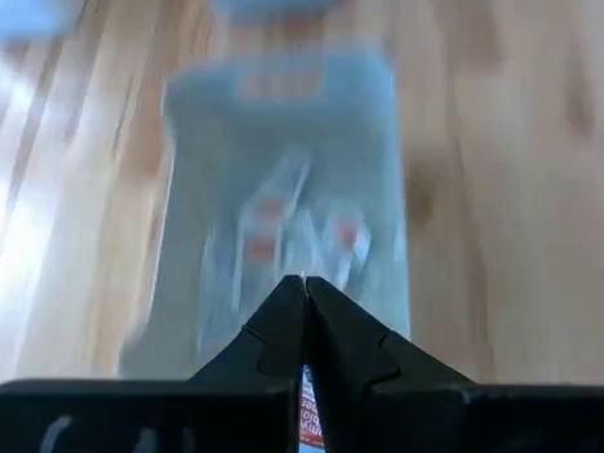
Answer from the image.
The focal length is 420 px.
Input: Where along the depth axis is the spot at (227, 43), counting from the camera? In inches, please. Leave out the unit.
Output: 14.3
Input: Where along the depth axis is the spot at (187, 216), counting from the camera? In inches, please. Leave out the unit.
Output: 10.7
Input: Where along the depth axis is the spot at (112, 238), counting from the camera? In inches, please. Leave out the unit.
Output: 12.3
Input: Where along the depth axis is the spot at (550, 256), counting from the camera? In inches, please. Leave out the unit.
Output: 10.1
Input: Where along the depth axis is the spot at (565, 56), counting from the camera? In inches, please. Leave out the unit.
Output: 12.0
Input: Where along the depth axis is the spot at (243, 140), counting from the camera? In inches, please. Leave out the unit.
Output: 12.5
